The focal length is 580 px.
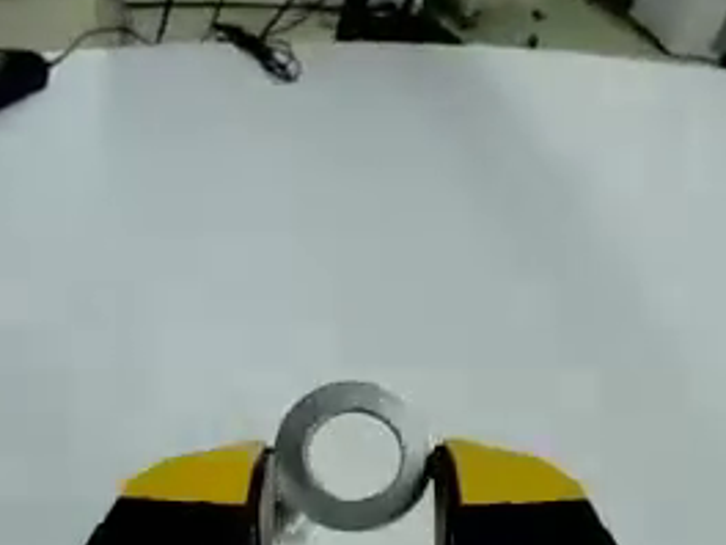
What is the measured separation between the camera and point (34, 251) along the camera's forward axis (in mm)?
333

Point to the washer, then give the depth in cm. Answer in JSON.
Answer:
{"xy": [347, 455], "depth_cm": 31.4}

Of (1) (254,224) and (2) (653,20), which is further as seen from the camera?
(2) (653,20)

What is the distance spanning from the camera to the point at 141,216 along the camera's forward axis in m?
0.375

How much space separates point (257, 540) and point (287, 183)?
367 mm

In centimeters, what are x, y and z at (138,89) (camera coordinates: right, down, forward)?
(-19.1, -15.2, 45.3)

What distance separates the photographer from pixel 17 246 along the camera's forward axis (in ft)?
1.085

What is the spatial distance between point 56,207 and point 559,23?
305.3 cm

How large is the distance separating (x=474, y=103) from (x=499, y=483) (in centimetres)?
52.5

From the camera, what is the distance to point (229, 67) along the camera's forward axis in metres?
0.501

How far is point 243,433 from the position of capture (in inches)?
12.03

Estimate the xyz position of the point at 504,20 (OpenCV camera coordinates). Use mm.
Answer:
(711, -1212, 2613)

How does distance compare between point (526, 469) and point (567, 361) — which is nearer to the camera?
point (526, 469)

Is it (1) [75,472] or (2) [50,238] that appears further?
(2) [50,238]

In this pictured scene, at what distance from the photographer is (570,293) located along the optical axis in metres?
0.434

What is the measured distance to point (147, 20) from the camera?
6.390ft

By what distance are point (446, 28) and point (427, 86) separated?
2049 millimetres

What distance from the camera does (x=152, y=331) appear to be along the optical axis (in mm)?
327
